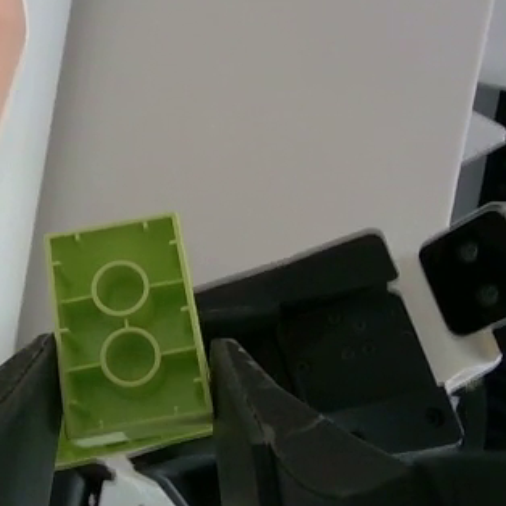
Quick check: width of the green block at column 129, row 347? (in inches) 1.2
